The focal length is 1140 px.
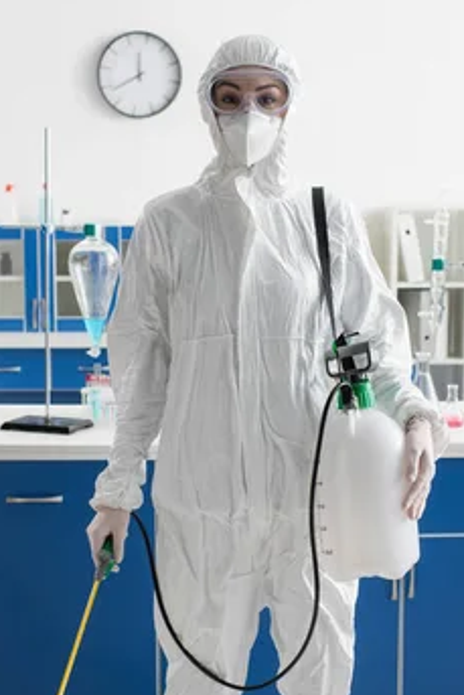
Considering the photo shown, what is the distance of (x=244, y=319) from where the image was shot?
1823 millimetres

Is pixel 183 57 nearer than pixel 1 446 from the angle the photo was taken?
No

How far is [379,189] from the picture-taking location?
4.81 meters

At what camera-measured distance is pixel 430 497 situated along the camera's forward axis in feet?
7.84

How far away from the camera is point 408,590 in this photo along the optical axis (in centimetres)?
241

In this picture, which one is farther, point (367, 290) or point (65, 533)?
point (65, 533)

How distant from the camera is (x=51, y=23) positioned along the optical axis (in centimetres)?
474

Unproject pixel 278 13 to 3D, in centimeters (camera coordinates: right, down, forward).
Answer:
(19, -138, 475)

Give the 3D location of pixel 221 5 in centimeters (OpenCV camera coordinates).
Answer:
(-4, -141, 474)

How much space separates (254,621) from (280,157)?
79 cm

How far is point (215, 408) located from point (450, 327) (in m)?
2.98

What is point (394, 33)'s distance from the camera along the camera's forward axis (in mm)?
4780

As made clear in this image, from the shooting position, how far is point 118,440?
192 centimetres

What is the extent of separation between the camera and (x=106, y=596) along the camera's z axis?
2.40 m

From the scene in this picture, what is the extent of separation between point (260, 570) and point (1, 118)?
3.32 metres

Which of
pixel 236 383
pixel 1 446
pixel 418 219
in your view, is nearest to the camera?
pixel 236 383

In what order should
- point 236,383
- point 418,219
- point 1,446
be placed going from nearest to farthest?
point 236,383
point 1,446
point 418,219

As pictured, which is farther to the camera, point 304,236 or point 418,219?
point 418,219

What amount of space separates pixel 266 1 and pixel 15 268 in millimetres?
1524

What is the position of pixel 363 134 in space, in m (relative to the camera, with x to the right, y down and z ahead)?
(0.55, -0.89, 4.81)

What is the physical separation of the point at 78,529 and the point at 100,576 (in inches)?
21.4

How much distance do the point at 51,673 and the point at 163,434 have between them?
0.81 metres

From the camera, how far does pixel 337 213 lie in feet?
6.34
